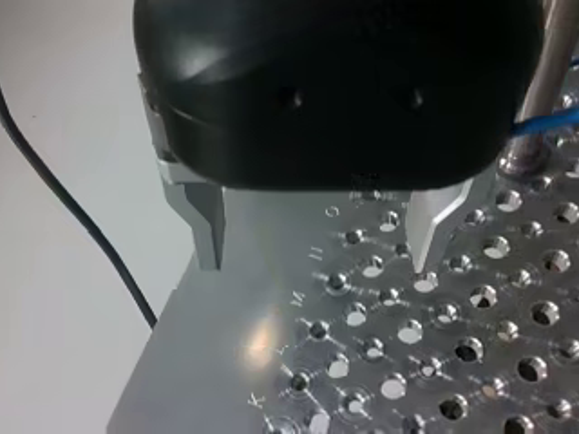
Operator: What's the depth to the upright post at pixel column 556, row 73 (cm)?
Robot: Depth: 17.0 centimetres.
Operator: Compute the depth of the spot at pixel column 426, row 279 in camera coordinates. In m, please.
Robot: That's 0.202 metres.
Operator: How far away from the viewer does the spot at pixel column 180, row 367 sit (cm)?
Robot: I'd say 20.4 centimetres.
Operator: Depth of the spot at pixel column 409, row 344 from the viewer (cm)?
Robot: Close to 19.2 centimetres.
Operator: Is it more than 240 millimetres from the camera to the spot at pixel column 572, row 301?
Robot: No
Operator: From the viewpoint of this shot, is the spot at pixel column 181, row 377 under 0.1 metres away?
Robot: No
